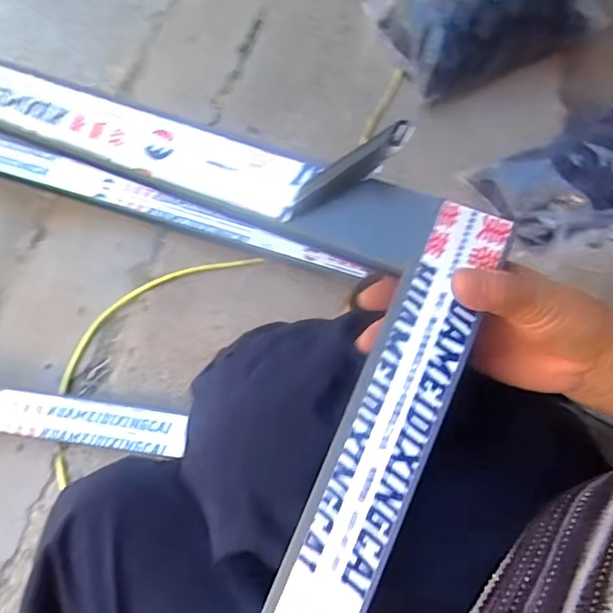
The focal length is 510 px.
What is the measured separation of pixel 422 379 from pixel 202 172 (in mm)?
192

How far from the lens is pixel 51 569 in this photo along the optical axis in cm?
34.2

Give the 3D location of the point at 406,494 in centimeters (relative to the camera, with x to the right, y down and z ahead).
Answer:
(5.3, 9.9, 27.1)

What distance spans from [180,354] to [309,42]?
637 millimetres

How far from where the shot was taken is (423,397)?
27.8 centimetres

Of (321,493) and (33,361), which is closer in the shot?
(321,493)

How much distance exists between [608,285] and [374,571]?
60.6cm

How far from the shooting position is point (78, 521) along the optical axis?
35.3 centimetres

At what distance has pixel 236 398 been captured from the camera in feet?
1.047

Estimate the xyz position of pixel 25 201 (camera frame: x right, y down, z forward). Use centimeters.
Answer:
(-49.1, -18.3, 90.5)

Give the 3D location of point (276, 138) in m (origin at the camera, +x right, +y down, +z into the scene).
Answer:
(-0.055, -0.308, 0.933)

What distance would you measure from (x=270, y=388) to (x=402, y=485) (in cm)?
9.4

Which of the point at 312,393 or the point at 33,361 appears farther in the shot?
the point at 33,361

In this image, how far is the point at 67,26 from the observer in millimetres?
1020

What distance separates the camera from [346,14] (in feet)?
3.294

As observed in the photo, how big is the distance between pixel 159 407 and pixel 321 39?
0.738 meters

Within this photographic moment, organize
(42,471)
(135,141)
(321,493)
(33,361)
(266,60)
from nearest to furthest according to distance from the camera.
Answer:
(321,493), (135,141), (42,471), (33,361), (266,60)

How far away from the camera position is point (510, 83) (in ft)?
3.195

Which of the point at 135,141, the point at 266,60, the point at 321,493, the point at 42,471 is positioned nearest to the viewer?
the point at 321,493

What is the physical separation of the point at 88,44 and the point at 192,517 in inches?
39.38

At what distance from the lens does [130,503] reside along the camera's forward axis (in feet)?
1.170

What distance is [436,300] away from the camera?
0.937 ft

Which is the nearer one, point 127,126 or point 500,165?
point 127,126
